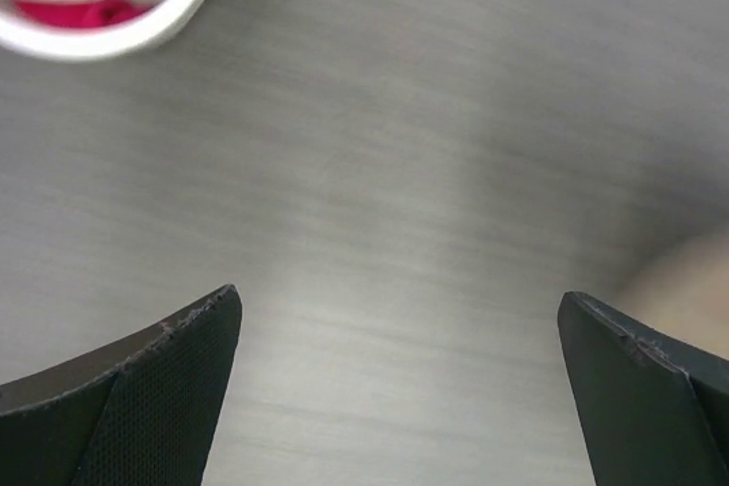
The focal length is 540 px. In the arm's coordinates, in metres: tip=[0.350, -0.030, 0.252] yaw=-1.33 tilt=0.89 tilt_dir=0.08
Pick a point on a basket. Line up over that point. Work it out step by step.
Basket: pixel (144, 33)
Where the gripper would land: (341, 258)
Offset right in the image ≈ -0.108 m
Offset up in the image ≈ 0.121 m
Image right, in the arm's axes = (cos(yaw), sin(yaw)) = (cos(-1.33), sin(-1.33)) = (0.238, -0.971)
Image up, in the arm's axes = (-sin(yaw), cos(yaw)) = (0.971, 0.238)
Move = offset right × image right + offset up × image up = -0.108 × (0.238, -0.971) + 0.121 × (0.971, 0.238) = (0.092, 0.134) m
Target = tip + move = (0.350, -0.030) + (0.092, 0.134) = (0.442, 0.104) m
Distance to move = √(0.092² + 0.134²) = 0.163 m
Lined up before moving (within 0.02 m)? 0.163 ≥ 0.02, so no
